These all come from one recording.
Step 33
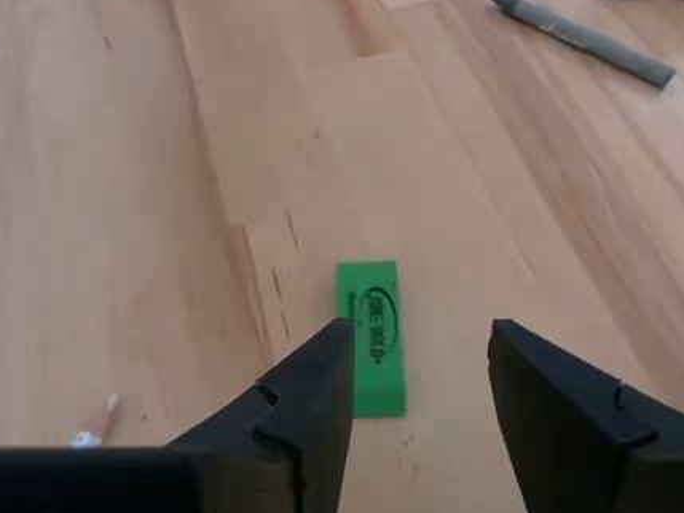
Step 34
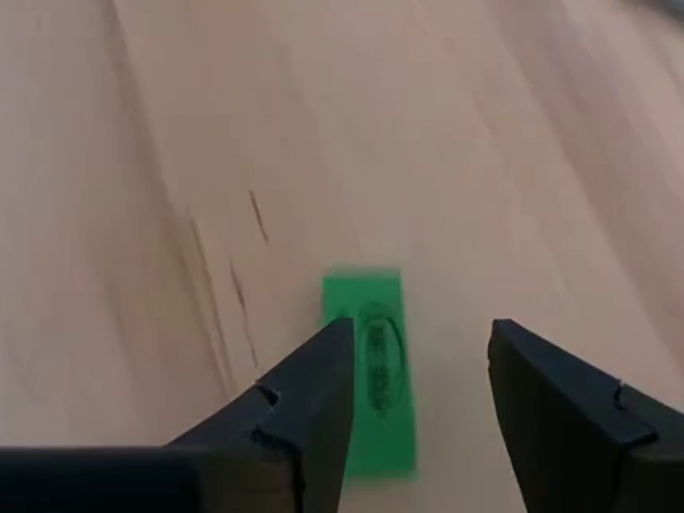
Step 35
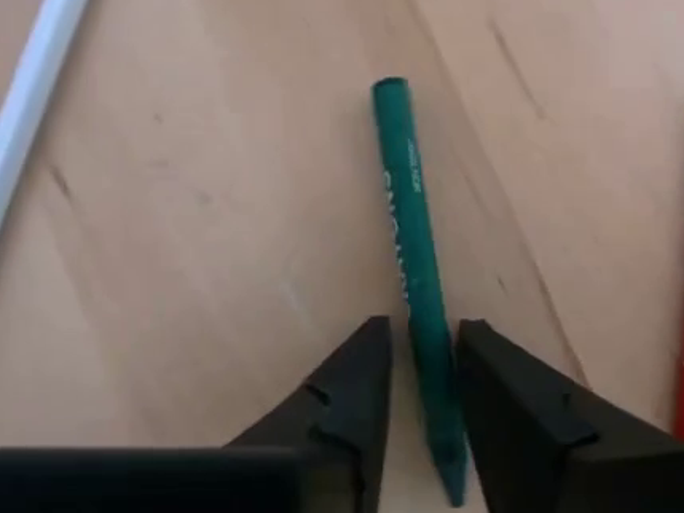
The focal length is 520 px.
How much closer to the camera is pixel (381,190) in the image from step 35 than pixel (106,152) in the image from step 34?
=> 33mm
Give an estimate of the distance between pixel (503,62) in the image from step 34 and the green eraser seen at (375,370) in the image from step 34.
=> About 105mm
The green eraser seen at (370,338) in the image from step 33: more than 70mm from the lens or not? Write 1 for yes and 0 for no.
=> 1
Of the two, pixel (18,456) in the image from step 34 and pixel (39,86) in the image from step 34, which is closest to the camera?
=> Pixel (18,456) in the image from step 34
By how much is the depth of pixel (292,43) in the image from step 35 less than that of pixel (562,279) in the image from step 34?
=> 25mm
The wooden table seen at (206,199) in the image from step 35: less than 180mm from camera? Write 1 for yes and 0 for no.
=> 1
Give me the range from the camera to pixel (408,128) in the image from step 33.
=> About 204mm
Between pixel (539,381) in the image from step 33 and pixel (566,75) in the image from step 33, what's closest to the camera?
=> Pixel (539,381) in the image from step 33
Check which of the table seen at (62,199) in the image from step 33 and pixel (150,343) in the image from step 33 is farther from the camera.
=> The table seen at (62,199) in the image from step 33
